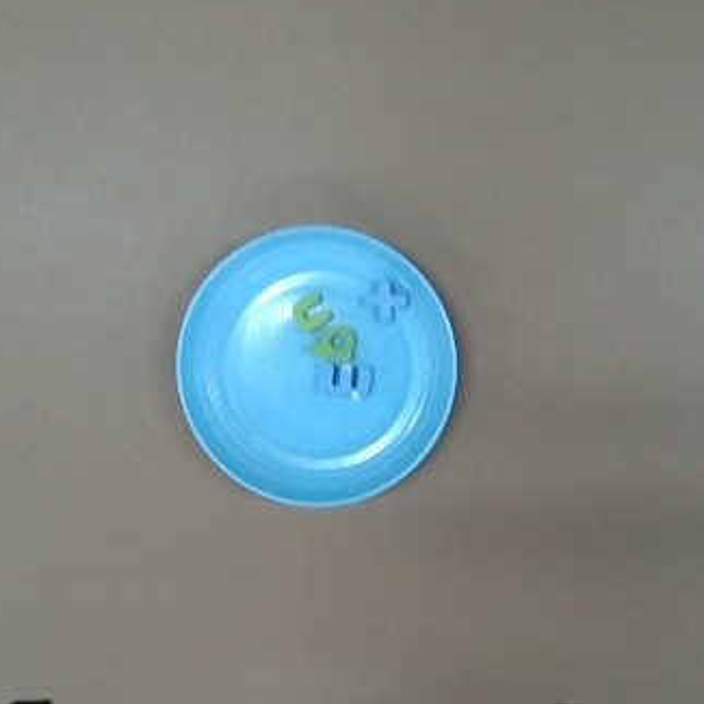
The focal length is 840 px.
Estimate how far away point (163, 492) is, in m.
0.643
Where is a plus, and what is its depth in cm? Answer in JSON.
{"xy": [384, 297], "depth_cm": 60.6}
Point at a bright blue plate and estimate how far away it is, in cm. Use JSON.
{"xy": [317, 362], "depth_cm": 61.7}
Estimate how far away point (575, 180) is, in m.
0.598
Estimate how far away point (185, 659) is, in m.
0.664
